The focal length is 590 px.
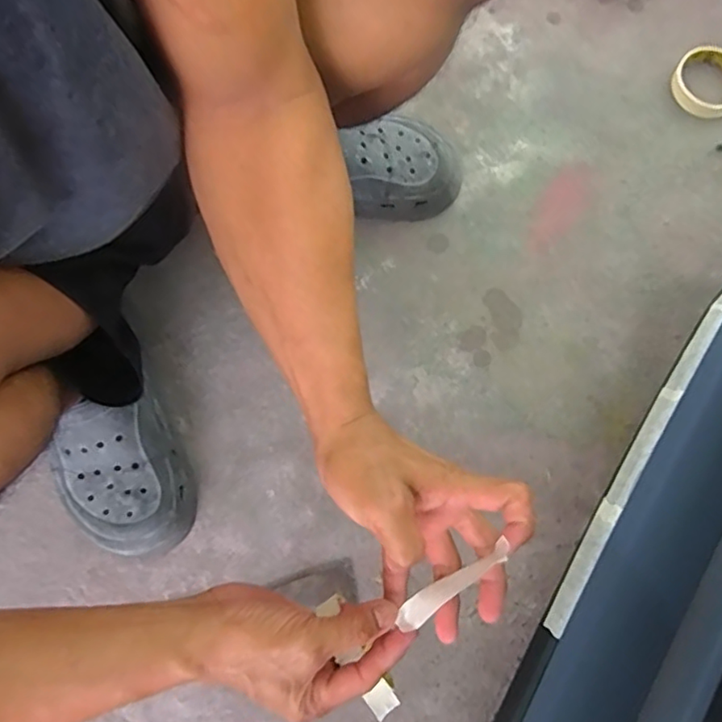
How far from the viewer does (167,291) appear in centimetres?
69.2

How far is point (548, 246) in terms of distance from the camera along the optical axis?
0.67 metres

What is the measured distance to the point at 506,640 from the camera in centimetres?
55.5

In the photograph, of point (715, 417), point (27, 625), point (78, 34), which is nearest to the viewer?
point (78, 34)

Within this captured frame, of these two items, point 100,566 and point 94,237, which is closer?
point 94,237

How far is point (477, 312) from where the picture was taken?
0.65 m

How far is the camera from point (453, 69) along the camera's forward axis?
74.4cm

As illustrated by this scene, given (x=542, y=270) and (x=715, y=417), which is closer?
(x=715, y=417)

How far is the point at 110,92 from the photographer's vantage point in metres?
0.27

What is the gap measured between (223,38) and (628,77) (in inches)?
23.91

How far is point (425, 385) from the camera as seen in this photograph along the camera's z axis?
633mm

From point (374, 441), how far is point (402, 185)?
37.7 cm

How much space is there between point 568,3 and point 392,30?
1.723 feet

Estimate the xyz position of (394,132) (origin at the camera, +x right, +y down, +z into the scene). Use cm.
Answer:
(3.9, -24.8, 66.7)

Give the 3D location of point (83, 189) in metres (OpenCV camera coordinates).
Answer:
(-0.148, -0.090, 0.340)

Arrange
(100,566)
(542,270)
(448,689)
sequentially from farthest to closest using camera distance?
1. (542,270)
2. (100,566)
3. (448,689)

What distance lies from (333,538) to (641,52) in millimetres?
685

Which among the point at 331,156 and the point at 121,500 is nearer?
the point at 331,156

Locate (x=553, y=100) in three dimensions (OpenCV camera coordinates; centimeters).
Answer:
(23.5, -31.2, 71.9)

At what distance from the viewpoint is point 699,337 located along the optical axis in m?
0.42

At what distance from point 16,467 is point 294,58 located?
0.920 ft

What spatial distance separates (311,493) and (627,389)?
1.174 ft

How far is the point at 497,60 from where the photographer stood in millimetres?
741
